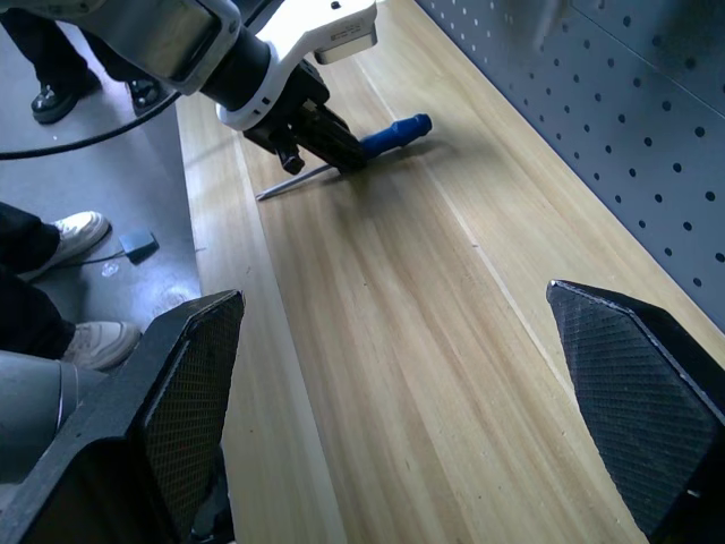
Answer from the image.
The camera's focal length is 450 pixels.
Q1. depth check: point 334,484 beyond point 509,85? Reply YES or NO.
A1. NO

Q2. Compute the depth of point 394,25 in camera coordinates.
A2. Along the camera's viewing axis, point 394,25 is 48.8 centimeters out.

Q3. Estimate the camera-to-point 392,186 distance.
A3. Point 392,186 is at a depth of 35.1 centimeters.

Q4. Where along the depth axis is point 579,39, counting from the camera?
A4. Looking through the camera, point 579,39 is about 29.0 centimeters away.

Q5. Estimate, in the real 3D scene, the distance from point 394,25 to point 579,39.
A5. The estimated distance from point 579,39 to point 394,25 is 25.3 centimeters.

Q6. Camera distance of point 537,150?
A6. The camera sees point 537,150 at a depth of 35.3 centimeters.

